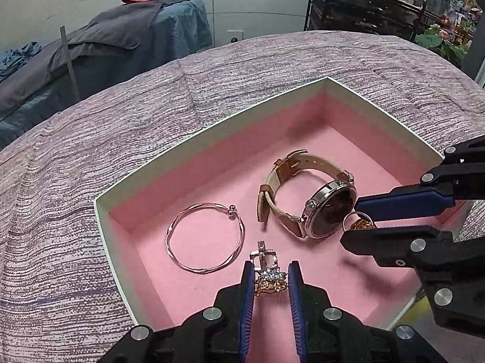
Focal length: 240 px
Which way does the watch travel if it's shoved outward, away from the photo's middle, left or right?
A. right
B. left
A
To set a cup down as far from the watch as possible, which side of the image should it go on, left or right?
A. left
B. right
A
